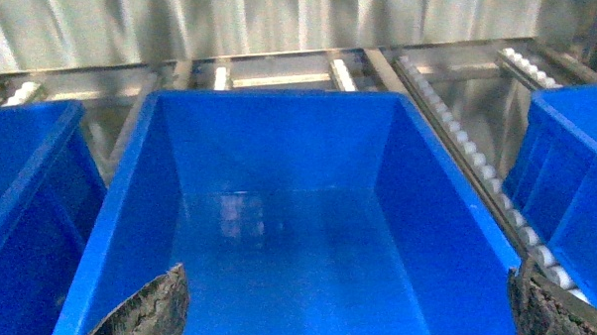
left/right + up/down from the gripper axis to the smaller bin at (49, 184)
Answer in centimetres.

27 to the left, 12 down

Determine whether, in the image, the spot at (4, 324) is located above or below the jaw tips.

below

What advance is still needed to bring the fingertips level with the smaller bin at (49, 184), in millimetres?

265

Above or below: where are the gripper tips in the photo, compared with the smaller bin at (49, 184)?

below

